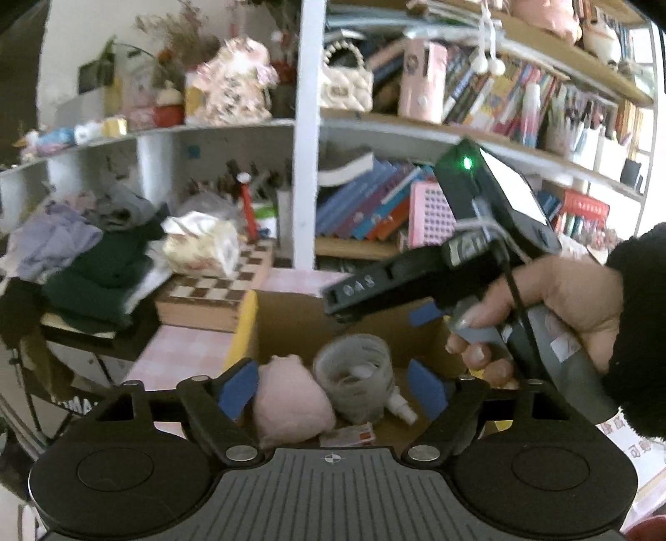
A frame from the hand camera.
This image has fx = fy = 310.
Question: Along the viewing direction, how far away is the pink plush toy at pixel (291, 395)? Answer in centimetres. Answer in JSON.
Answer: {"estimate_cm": 28.4}

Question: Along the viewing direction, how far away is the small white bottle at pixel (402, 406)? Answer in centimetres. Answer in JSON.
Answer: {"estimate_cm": 33.1}

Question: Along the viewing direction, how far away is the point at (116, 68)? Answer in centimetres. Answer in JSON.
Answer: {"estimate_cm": 64.2}

